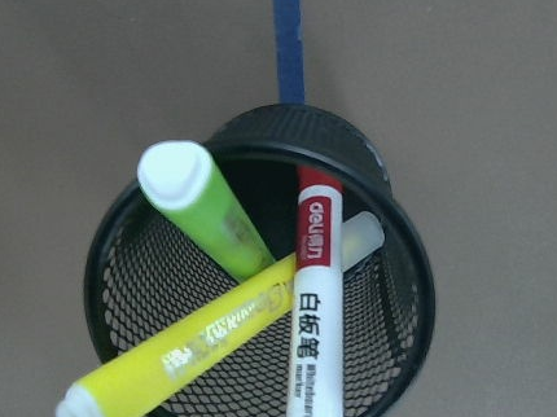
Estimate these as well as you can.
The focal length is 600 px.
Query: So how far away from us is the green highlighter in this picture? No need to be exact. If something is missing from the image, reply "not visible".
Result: Around 5 inches.
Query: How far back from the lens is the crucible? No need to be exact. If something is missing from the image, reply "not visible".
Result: not visible
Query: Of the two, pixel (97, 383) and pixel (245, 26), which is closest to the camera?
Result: Pixel (97, 383).
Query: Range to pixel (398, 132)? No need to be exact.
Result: Around 9 inches.
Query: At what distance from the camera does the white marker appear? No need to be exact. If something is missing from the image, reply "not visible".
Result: Around 6 inches.
